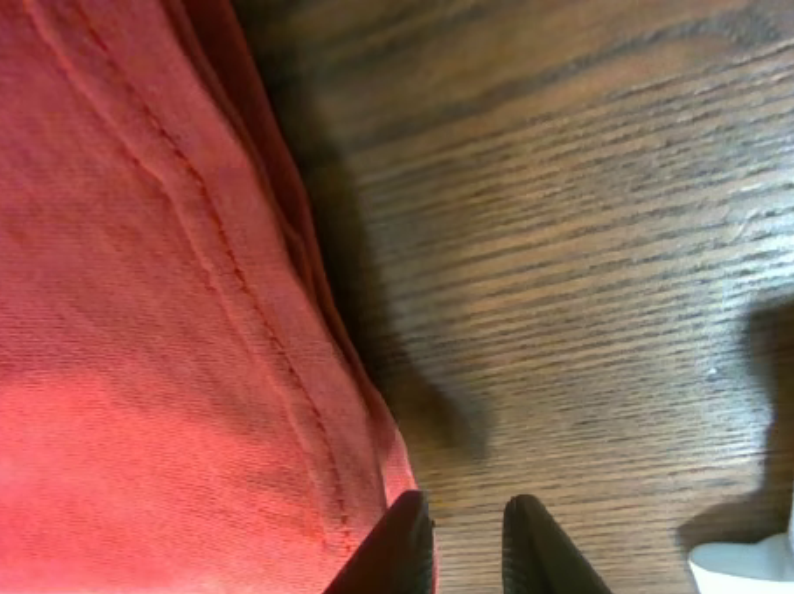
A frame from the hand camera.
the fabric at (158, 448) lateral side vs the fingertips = left
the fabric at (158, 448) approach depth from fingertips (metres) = 0.022
